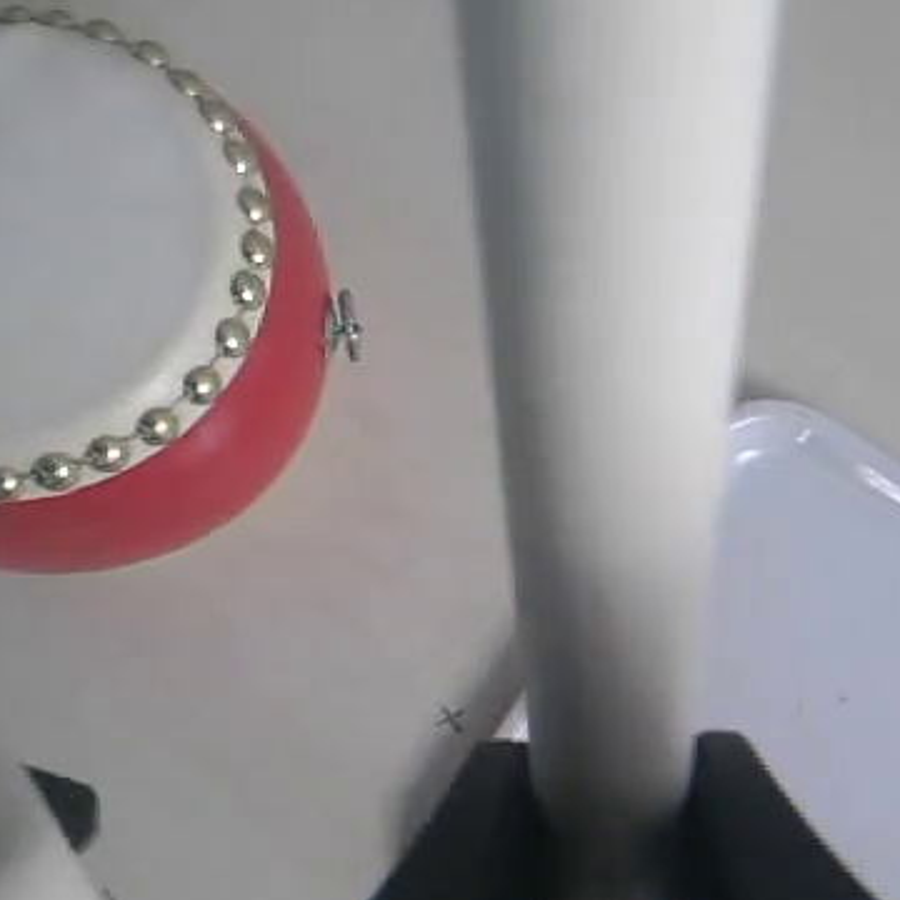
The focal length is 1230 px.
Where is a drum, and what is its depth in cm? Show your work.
Pixel: (66, 313)
Opposite edges: (73, 21), (73, 568)
Size in the image = 568 - 21 = 547 px
Actual size ≈ 13.0 cm
Distance from the camera = focal length · actual size / size in the image = 1230 · 13.0 / 547 = 29.2 cm
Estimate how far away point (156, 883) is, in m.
0.351
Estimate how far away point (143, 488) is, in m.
0.288
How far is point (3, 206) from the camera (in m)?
0.276
